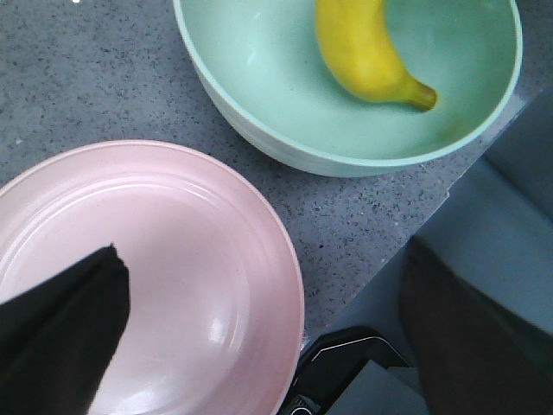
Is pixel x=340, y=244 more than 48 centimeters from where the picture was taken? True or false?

False.

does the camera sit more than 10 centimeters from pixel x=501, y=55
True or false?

True.

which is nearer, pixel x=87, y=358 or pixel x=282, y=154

Pixel x=87, y=358.

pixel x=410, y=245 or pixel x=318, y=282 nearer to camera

Pixel x=410, y=245.

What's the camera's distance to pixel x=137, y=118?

29.9 centimeters.

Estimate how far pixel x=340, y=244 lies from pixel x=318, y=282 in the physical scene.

3.0 centimeters.

